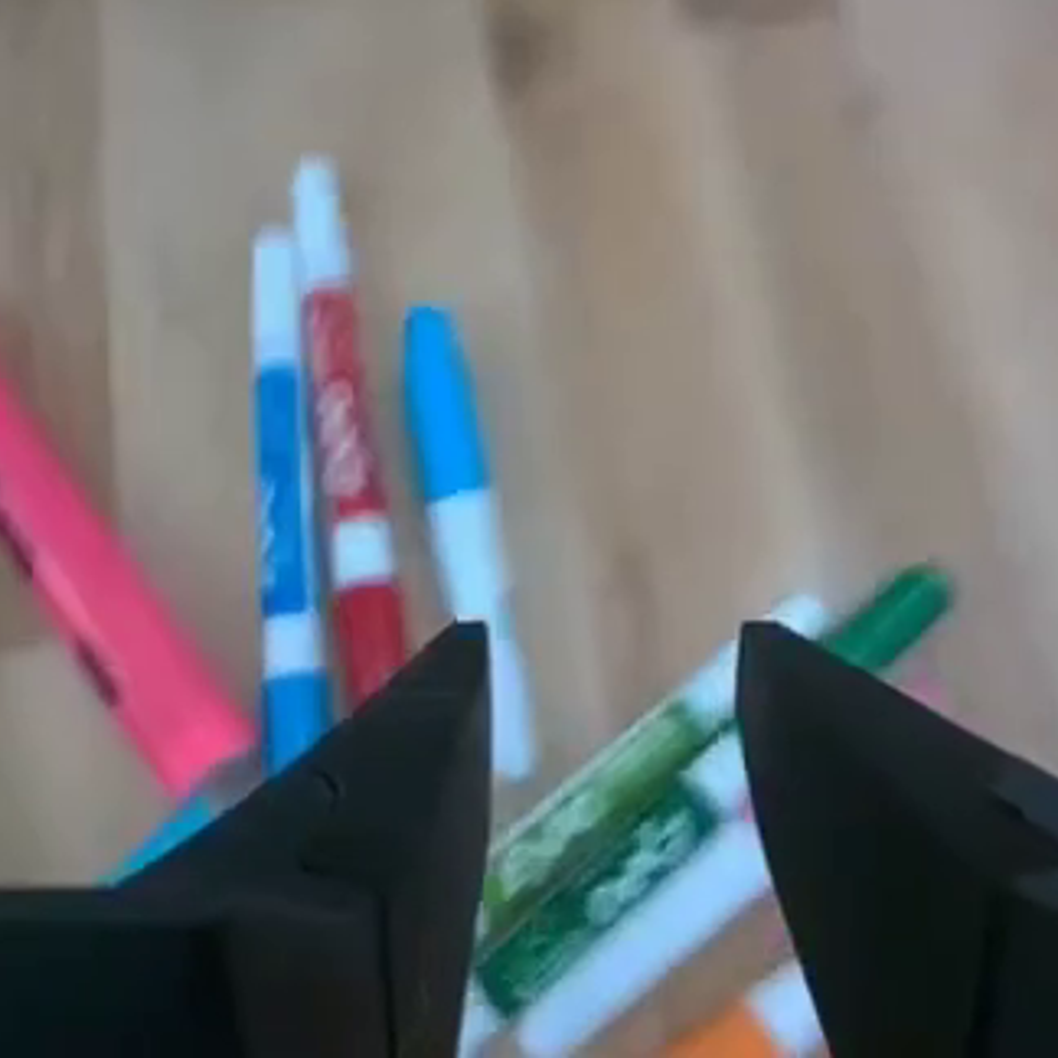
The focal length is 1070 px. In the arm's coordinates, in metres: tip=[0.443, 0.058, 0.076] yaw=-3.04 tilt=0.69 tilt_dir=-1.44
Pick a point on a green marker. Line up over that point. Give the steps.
Green marker: at (674, 755)
Where the gripper would land: (586, 737)
Offset right in the image ≈ 0.015 m
Offset up in the image ≈ -0.004 m
Image right, in the arm's axes = (cos(yaw), sin(yaw)) = (cos(-3.04), sin(-3.04)) = (-0.995, -0.101)
Image up, in the arm's axes = (-sin(yaw), cos(yaw)) = (0.101, -0.995)
Move = offset right × image right + offset up × image up = 0.015 × (-0.995, -0.101) + (-0.004) × (0.101, -0.995) = (-0.015, 0.002) m
Target = tip + move = (0.443, 0.058) + (-0.015, 0.002) = (0.428, 0.060) m
Length of the move = √((-0.015)² + 0.002²) = 0.015 m
Already lined up (within 0.02 m)? 0.015 < 0.02, so yes
